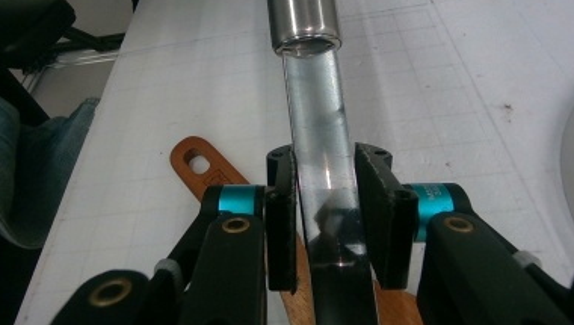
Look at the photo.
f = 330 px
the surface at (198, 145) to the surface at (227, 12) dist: 0.143 meters
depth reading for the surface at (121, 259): 0.168 meters
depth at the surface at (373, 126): 0.186 meters
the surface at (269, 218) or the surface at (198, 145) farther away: the surface at (198, 145)
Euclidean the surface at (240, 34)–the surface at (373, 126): 0.134 meters
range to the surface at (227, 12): 0.272 meters
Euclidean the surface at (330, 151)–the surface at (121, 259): 0.132 meters
